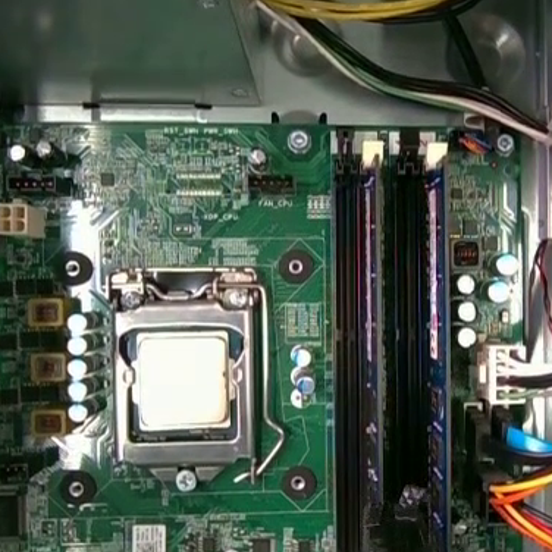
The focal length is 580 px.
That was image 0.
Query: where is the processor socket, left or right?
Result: left
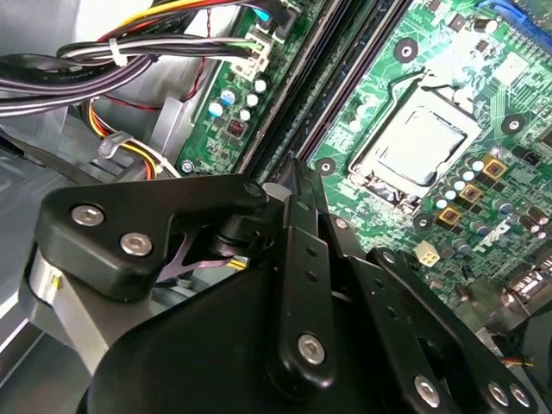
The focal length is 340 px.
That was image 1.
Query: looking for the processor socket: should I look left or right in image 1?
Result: right
